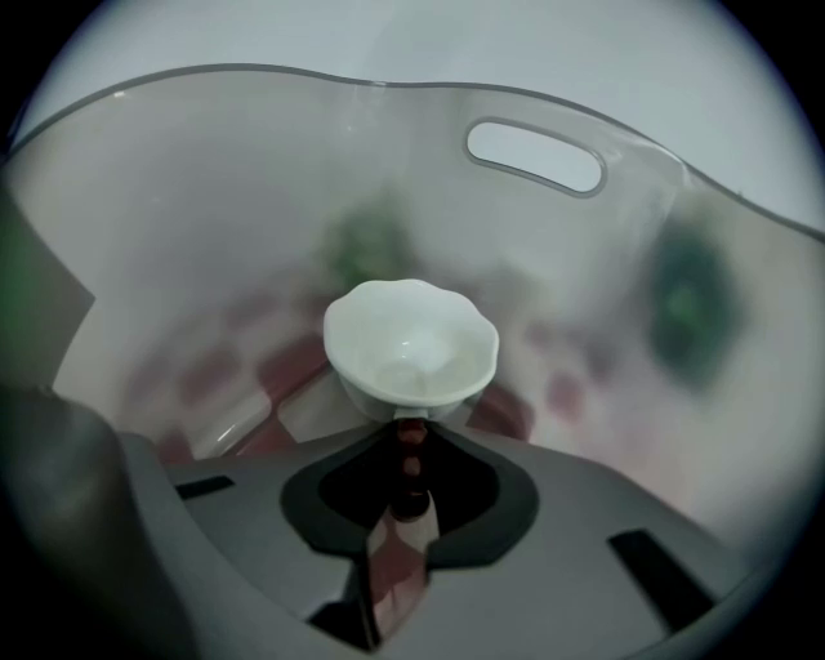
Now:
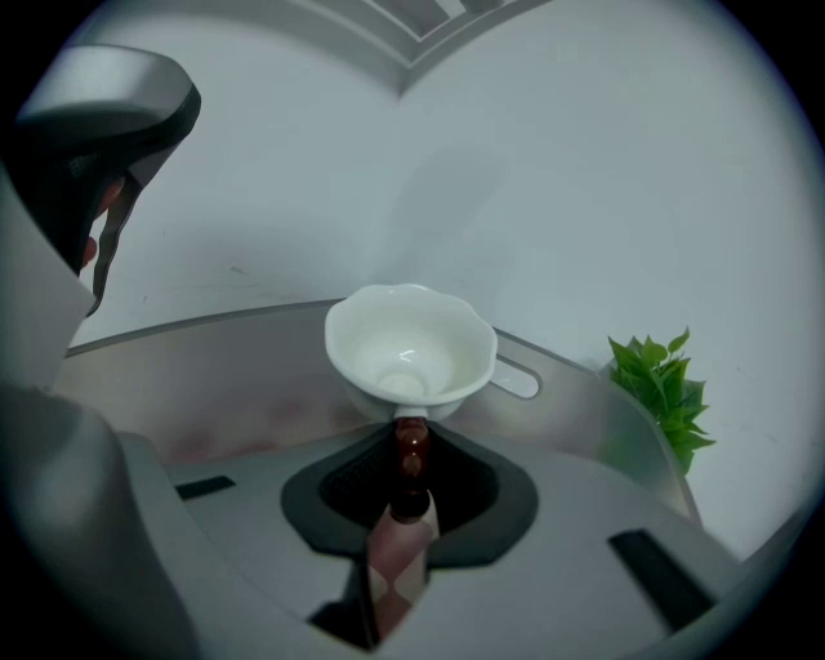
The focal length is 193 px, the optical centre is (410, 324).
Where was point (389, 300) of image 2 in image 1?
moved
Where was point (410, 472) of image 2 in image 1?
on the gripper
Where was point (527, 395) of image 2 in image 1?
[585, 187]
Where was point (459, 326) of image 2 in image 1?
moved
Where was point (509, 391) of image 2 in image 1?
[555, 184]
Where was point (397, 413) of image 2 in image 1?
on the gripper
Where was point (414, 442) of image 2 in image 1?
on the gripper
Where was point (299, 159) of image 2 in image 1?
out of view
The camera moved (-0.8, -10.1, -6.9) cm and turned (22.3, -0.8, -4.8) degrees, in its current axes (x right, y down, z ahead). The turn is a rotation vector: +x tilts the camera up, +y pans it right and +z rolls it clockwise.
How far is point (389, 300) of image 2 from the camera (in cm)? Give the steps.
In image 1: it moved, so can't triangulate
Estimated depth ≈ 14.5 cm
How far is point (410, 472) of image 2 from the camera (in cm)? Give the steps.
In image 1: it moves with the camera, so can't triangulate
Estimated depth ≈ 8.0 cm
